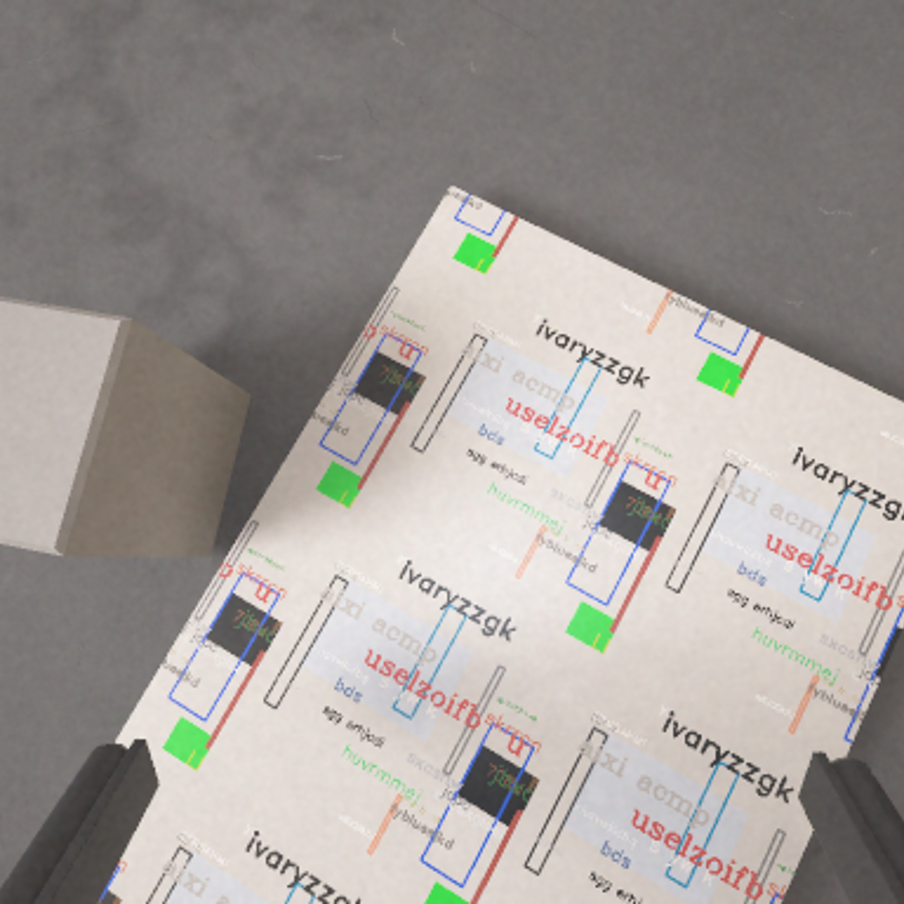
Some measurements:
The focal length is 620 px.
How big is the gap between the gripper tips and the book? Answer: 3.8 centimetres.
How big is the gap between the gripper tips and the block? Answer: 8.8 centimetres.
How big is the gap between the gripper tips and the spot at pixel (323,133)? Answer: 15.7 centimetres.
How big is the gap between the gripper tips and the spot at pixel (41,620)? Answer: 11.3 centimetres.
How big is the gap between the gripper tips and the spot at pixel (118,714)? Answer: 9.1 centimetres.
